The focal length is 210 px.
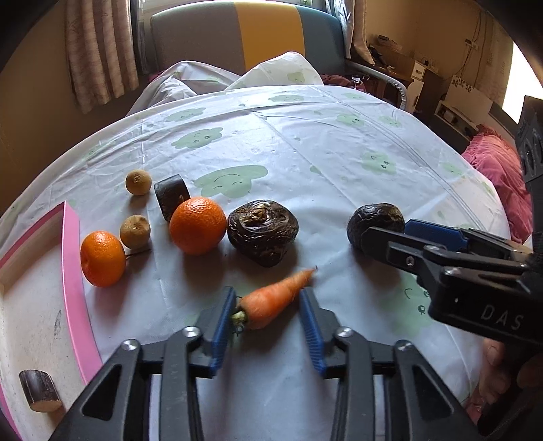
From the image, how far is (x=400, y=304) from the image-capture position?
121mm

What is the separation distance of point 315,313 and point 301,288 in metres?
0.035

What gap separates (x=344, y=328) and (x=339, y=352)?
1.2cm

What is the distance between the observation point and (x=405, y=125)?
0.312m

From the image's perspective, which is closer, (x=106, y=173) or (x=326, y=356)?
(x=326, y=356)

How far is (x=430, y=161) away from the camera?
24.3cm

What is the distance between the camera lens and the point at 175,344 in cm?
6.8

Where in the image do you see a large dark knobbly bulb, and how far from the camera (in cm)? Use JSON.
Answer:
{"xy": [263, 231], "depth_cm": 12.8}

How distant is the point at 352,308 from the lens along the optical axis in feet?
0.399

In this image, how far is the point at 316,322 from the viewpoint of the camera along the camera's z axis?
0.084m

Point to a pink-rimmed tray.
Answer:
[73,271]

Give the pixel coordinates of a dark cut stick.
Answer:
[39,390]

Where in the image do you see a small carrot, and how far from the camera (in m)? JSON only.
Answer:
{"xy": [272, 302], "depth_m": 0.108}

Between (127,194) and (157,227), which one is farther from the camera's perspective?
(127,194)

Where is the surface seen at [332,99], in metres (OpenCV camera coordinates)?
(0.132, -0.277, 0.339)

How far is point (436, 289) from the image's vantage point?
0.056 metres

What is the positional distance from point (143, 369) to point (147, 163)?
0.221m

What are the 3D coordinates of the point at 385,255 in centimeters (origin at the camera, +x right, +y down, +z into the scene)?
(6.7, 1.1, 10.6)

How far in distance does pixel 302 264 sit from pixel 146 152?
231 mm

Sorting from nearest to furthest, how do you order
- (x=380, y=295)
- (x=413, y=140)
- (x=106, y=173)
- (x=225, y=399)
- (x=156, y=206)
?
1. (x=225, y=399)
2. (x=380, y=295)
3. (x=156, y=206)
4. (x=106, y=173)
5. (x=413, y=140)

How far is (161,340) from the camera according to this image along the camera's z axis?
10.7 cm
